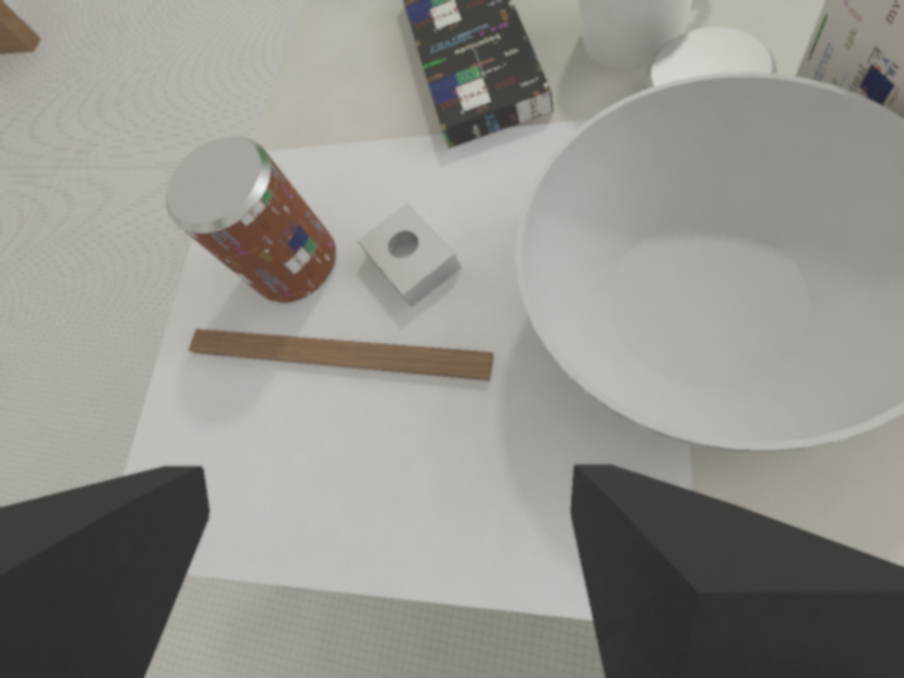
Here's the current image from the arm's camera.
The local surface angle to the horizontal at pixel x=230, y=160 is 0 deg.
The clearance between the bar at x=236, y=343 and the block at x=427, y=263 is 3.2cm.
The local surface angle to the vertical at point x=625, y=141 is 24 deg.
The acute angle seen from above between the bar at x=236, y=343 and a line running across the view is 10 deg.
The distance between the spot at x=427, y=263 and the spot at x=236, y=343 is 16.0cm.
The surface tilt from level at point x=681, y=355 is 0 deg.
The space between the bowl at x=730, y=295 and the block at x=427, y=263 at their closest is 6.9cm.
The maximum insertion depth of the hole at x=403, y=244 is 1.5cm.
